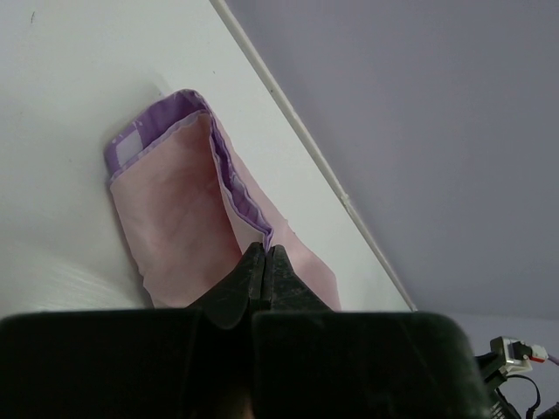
What's the distance to point (x=61, y=323) from the camera position?
Answer:
34 mm, roughly.
point (x=338, y=195) further from lens than point (x=433, y=234)
(Y/N)
Answer:
N.
Depth check: which is nearer the camera, point (x=398, y=168) or point (x=405, y=130)?
Answer:
Point (x=405, y=130) is closer.
